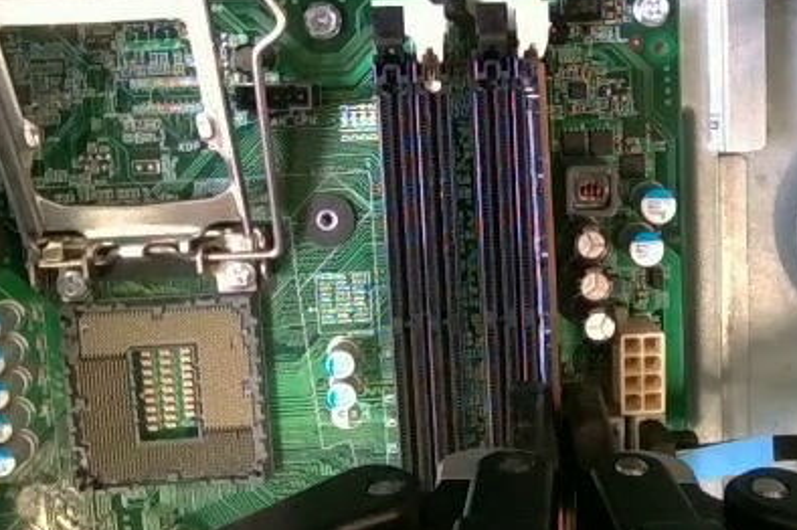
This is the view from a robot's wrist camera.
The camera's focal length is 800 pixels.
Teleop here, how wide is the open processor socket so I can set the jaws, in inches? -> 1.6
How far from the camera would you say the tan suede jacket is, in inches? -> Not visible
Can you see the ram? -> Yes
